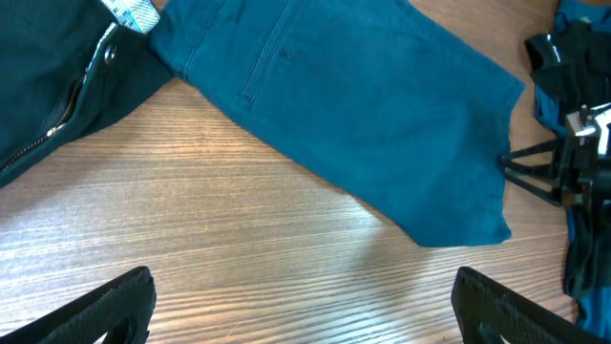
3D distance between the point at (536, 33) and the point at (15, 133) (meters) ... 0.726
lens-to-point at (340, 179) distance (meters) ... 0.351
straight-line distance the point at (297, 280) to the point at (375, 193) (meters) ... 0.136
the point at (297, 280) distance from viewpoint (meters) ... 0.322
distance camera to the point at (375, 193) (meters) ... 0.370
